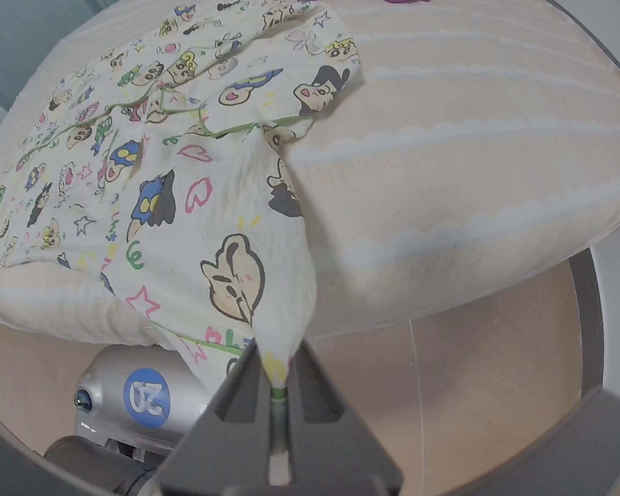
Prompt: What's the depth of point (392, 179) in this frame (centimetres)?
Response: 15.1 centimetres

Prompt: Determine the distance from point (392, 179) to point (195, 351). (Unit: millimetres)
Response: 156 millimetres

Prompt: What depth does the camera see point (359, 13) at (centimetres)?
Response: 21.0 centimetres

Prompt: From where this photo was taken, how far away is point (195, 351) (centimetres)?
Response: 10.1 centimetres

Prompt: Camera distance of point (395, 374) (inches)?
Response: 19.2 inches

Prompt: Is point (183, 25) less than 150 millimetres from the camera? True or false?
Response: False

